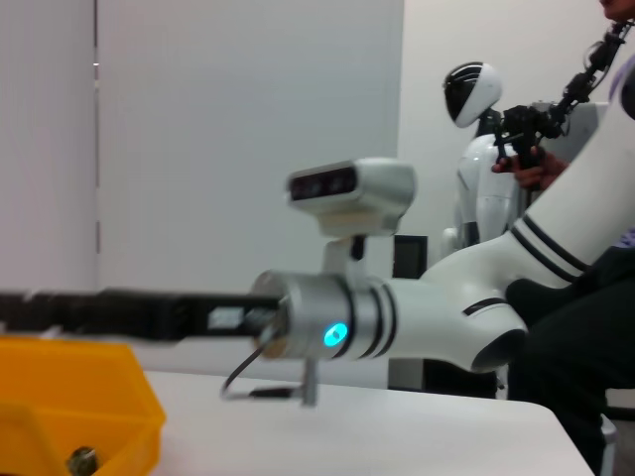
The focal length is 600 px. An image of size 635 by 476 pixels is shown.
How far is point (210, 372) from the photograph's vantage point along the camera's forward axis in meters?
0.82

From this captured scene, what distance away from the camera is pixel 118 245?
827 millimetres

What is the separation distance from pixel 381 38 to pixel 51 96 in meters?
0.40

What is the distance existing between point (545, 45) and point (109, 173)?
2.40 meters

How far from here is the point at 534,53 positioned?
2695 millimetres

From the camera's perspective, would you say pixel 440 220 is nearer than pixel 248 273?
No

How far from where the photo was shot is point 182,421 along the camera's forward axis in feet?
2.16

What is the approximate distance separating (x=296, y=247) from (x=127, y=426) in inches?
13.76

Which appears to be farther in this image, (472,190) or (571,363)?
(472,190)

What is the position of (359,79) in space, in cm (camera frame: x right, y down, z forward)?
(6.2, -20.4, 76.7)

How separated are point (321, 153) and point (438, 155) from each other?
6.817ft

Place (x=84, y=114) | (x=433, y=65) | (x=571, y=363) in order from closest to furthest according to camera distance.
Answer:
(x=84, y=114) < (x=571, y=363) < (x=433, y=65)

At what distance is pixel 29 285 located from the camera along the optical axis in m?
0.69

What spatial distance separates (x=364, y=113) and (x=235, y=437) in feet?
1.38

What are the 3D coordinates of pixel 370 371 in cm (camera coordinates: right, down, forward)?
(7.8, 17.2, 79.6)

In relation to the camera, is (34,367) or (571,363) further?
(571,363)

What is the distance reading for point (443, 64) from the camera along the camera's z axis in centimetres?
273.6

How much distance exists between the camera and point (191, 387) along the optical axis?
76.6 centimetres

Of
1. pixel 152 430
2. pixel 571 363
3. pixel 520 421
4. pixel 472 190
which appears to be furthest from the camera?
pixel 472 190

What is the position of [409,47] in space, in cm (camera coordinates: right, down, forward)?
(44.4, -87.8, 274.9)

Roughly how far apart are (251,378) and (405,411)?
216 millimetres

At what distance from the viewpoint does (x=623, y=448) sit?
2.23 metres

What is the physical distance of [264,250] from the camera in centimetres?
80.2
